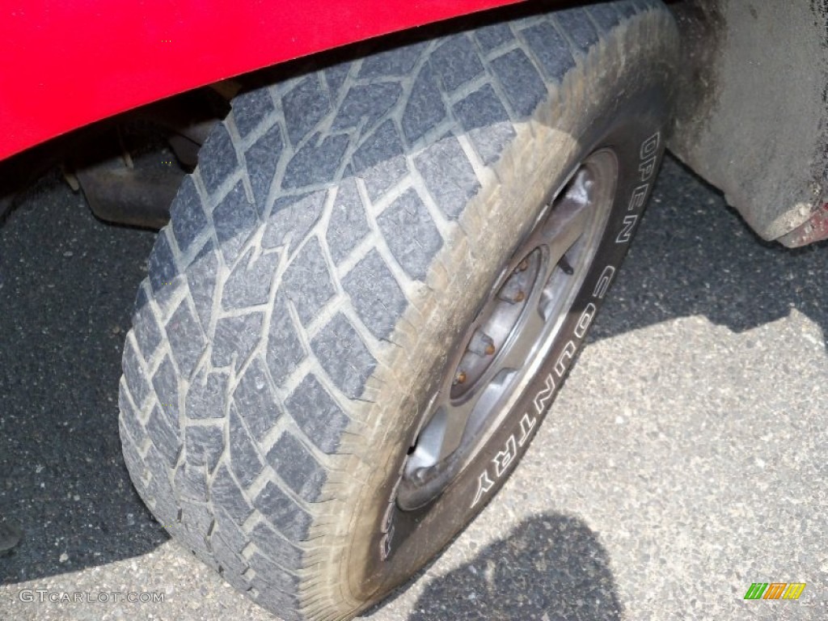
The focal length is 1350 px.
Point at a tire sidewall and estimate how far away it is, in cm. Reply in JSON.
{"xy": [528, 412], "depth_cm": 150.2}
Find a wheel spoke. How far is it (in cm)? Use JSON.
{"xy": [563, 232], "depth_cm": 140.8}
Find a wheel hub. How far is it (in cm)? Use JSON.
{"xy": [512, 331], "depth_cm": 147.0}
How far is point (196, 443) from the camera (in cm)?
118.3
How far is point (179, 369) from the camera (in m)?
1.175
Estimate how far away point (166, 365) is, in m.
1.182
